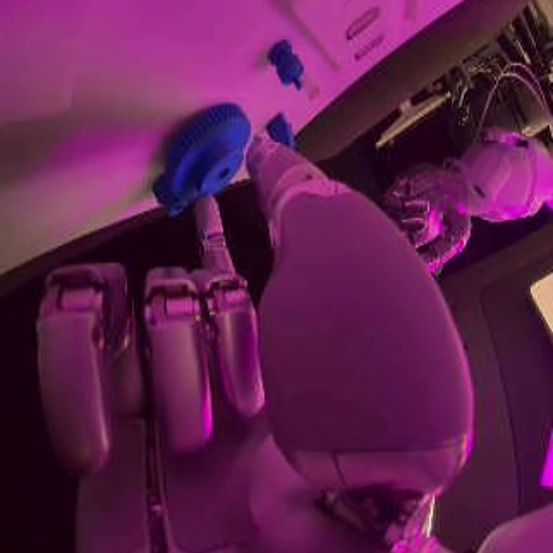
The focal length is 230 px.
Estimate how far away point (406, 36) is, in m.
0.157
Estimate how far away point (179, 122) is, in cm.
11.3
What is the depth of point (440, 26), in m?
0.164
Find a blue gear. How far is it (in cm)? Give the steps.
Position in the image: (208, 151)
Edges: (158, 201), (244, 115)
Size in the image = √((244 − 158)² + (201 − 115)²) = 122 px
Actual size ≈ 7.6 cm
Depth = focal length × actual size ÷ size in the image = 230 × 7.6 ÷ 122 = 14.3 cm
